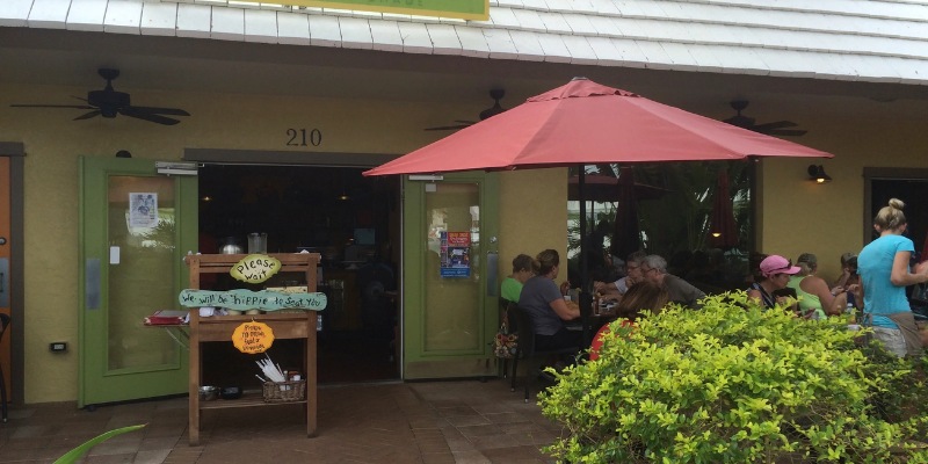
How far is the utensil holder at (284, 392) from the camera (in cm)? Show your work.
Edge pixels: (262, 392), (305, 391)
True size ≈ 29.7 cm
Apparent size = √((305 − 262)² + (392 − 391)²) = 43 px
Focal length ≈ 740 px
Distance = focal length × true size ÷ apparent size = 740 × 29.7 ÷ 43 = 511.1 cm
